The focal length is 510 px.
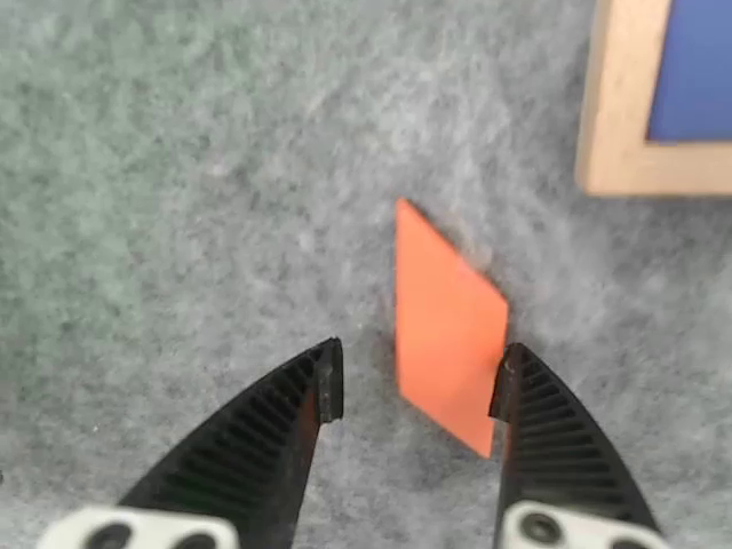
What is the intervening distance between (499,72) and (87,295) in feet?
0.365

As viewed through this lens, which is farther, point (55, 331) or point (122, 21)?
point (55, 331)

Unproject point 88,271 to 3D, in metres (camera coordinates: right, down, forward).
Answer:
(-0.071, -0.001, 0.128)

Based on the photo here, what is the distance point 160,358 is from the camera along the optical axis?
13.9cm

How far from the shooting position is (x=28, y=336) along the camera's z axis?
0.138 m

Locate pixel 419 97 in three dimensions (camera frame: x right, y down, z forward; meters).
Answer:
(0.009, -0.036, 0.105)

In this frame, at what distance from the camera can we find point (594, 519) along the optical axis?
7.5cm

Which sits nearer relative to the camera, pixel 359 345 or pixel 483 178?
pixel 483 178

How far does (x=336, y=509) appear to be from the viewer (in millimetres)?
162

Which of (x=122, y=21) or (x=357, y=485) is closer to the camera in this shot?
(x=122, y=21)

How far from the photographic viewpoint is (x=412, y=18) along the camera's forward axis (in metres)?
0.099

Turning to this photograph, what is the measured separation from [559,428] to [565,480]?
0.045 feet

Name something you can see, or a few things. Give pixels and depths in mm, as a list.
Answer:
- wooden tray [618, 114]: 97 mm
- orange parallelogram [448, 326]: 122 mm

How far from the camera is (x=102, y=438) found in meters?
0.153

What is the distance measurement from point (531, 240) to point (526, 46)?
0.041m

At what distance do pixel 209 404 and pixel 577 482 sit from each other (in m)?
0.100

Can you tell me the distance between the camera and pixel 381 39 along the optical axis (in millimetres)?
101

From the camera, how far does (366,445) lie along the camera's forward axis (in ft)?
0.489
